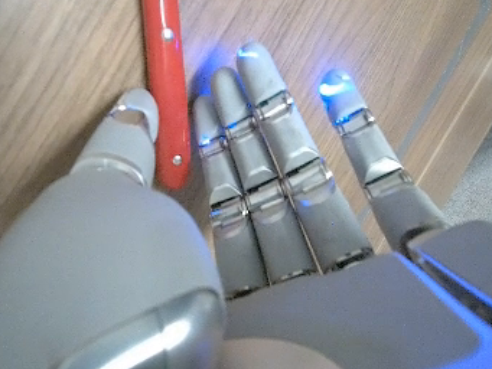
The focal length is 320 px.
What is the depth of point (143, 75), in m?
0.130
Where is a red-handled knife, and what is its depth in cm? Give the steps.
Position in the image: (163, 58)
Opposite edges: (144, 56), (182, 53)
Span in pixels = sqrt((182 - 144)^2 + (56 - 53)^2) = 38 px
True span: about 1.4 cm
Distance = focal length * true span / span in pixels = 320 * 1.4 / 38 = 11.8 cm
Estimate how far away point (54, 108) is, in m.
0.115
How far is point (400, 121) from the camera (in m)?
0.272
